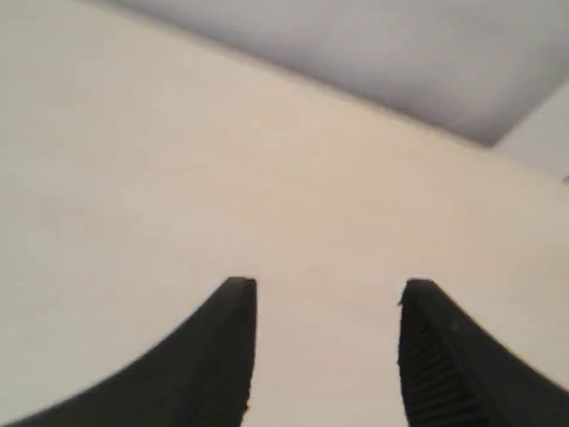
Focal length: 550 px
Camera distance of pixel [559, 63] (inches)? 22.6 in.
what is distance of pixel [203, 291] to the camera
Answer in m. 0.414 m.
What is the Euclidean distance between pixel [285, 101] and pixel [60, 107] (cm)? 22.4 cm.
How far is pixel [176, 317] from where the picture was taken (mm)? 395 mm.
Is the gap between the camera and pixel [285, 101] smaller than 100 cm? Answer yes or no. Yes.
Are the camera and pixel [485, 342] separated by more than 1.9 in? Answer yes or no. Yes.
